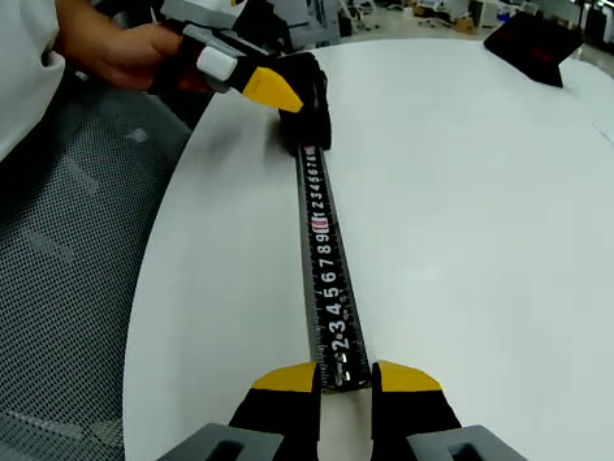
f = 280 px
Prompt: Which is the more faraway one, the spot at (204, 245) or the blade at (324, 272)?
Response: The spot at (204, 245).

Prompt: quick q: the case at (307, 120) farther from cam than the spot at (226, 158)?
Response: No.

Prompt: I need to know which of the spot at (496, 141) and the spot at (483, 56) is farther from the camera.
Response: The spot at (483, 56).

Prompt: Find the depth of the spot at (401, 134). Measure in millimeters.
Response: 246 millimeters.

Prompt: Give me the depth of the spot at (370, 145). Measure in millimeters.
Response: 243 millimeters.

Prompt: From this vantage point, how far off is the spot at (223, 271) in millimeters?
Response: 188 millimeters.

